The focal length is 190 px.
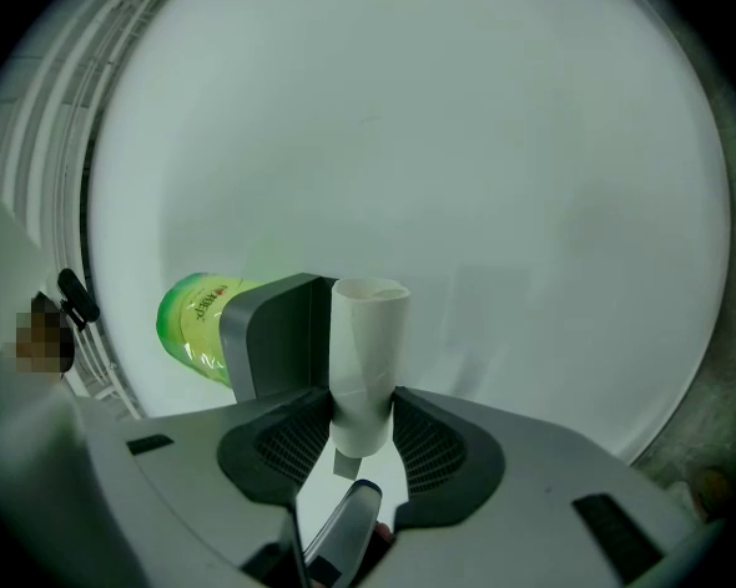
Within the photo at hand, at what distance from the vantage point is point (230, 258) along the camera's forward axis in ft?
0.57

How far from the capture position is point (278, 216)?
153 millimetres

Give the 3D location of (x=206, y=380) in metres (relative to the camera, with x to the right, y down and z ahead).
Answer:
(-0.281, 0.152, 0.248)

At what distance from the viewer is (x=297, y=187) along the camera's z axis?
0.14 m

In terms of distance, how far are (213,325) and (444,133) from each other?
214 mm

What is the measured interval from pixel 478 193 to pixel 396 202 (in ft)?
0.21

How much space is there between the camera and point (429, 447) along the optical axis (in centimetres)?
6.3

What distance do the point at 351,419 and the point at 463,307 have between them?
119 millimetres

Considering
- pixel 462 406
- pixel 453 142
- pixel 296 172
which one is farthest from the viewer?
pixel 296 172

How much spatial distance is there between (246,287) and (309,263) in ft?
0.19

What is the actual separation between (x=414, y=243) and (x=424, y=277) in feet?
0.09

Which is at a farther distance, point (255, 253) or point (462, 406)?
point (255, 253)

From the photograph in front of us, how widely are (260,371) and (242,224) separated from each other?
0.493 ft

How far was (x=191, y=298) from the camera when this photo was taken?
0.363ft

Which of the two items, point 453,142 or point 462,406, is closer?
point 462,406

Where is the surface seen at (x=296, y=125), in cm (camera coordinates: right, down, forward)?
(-6.3, -15.2, 12.8)

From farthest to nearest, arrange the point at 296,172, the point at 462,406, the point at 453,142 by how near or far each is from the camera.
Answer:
1. the point at 296,172
2. the point at 453,142
3. the point at 462,406

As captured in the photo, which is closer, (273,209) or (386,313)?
(386,313)

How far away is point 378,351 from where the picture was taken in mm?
76

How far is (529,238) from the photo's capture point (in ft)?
0.40

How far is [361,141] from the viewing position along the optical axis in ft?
0.41

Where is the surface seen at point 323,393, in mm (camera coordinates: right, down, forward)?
(-22, 50, 87)

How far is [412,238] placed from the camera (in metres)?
0.14
